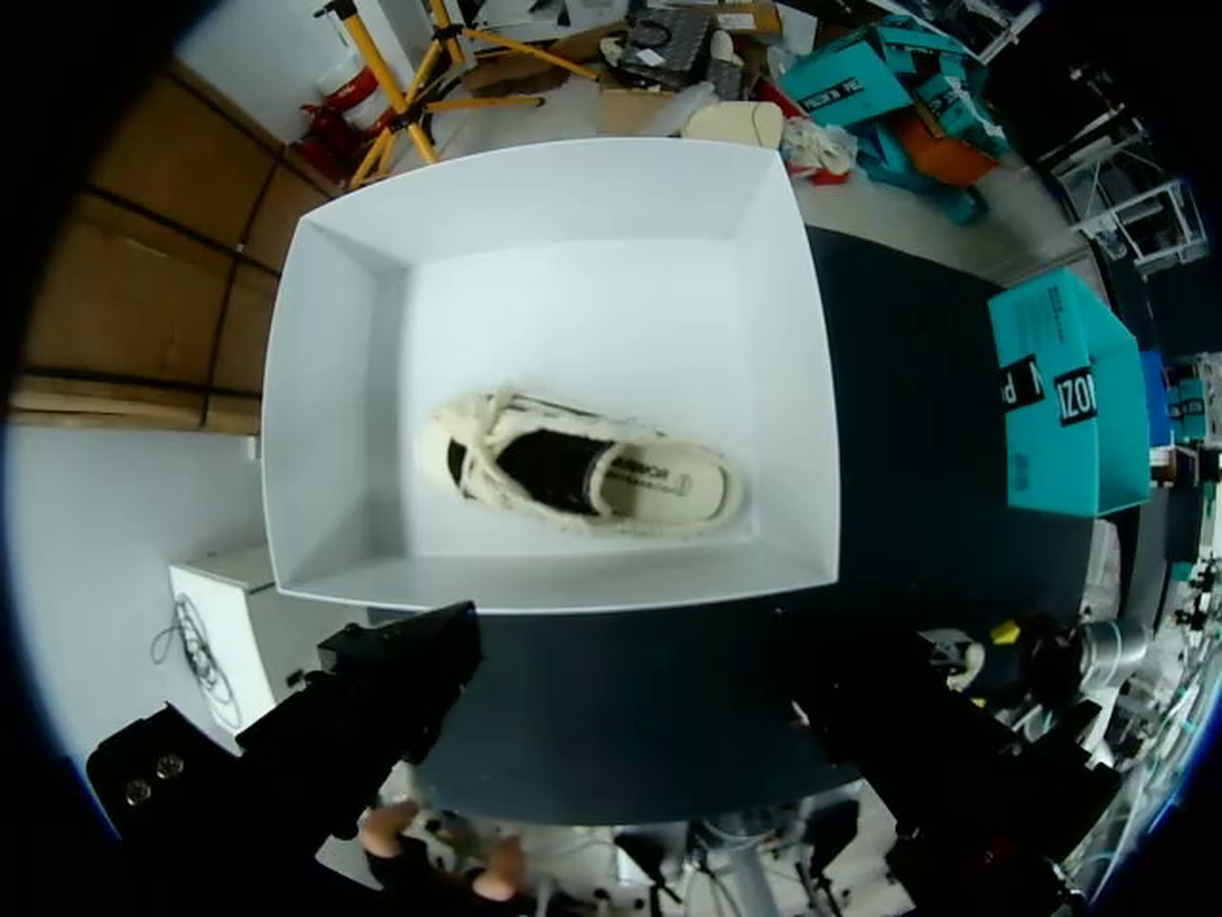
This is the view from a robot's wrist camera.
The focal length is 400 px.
Seen from the camera, the offset of the shoe at [579, 469] from the insole at [655, 482] is 2.2 inches to the left, 0.4 inches up and 1.6 inches back.
Considering only the image's vertical axis, the way the insole lies from the white box at [621, 277] is down.
